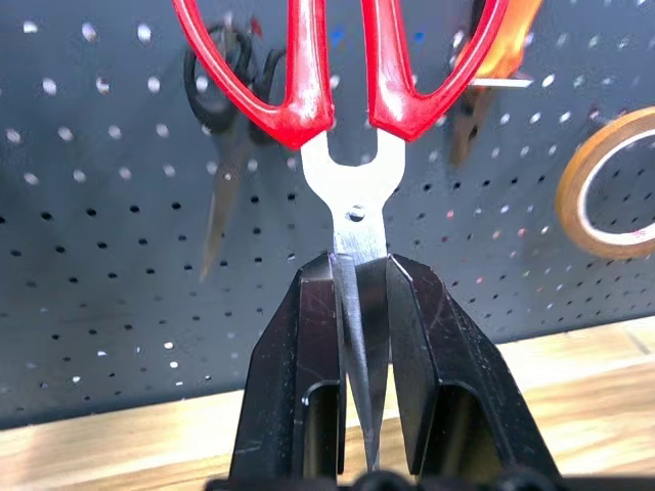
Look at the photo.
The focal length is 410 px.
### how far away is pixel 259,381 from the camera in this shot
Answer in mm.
64 millimetres

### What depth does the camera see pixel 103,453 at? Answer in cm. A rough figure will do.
31 centimetres

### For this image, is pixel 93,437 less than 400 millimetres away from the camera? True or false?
true

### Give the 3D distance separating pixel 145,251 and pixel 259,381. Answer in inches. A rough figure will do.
10 inches

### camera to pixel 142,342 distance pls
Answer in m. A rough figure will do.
0.33 metres

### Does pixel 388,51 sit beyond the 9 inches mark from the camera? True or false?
false

